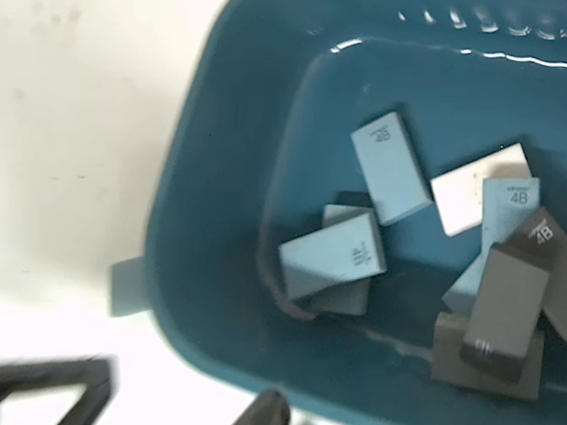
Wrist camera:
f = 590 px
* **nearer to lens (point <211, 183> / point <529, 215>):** point <529, 215>
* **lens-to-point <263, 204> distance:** 31.1 centimeters
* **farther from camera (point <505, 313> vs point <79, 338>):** point <79, 338>
